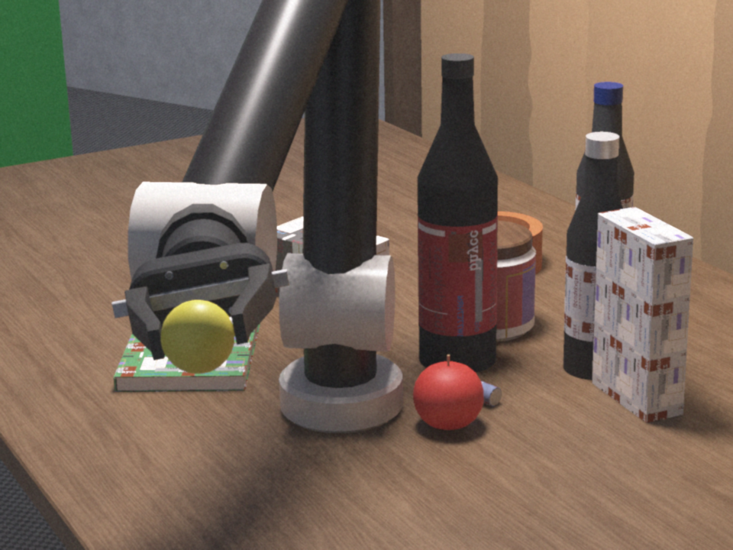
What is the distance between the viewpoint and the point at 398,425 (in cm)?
136.7

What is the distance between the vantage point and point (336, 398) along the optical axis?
4.406 feet

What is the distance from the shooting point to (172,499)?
49.23 inches

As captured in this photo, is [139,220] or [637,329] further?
[637,329]

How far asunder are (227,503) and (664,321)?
1.344 feet

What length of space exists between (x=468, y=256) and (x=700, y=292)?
13.88 inches

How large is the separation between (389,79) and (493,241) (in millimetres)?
1541

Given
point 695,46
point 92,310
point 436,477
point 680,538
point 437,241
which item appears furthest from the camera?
point 695,46

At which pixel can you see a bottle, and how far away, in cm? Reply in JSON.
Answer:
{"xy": [457, 232], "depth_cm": 141.5}

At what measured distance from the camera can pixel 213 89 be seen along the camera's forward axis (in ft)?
16.113

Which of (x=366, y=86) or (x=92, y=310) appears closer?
(x=366, y=86)

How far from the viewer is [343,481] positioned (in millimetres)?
1272

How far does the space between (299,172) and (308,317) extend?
0.789 meters

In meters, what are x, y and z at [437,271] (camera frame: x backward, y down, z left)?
(-1.435, -0.003, -0.066)

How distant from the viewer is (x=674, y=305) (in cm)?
133.0

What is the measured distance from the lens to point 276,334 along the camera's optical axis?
5.145ft

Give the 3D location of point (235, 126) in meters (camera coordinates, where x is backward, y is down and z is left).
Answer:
(-1.150, -0.112, 0.099)

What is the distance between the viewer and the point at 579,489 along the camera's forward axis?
1.252 m
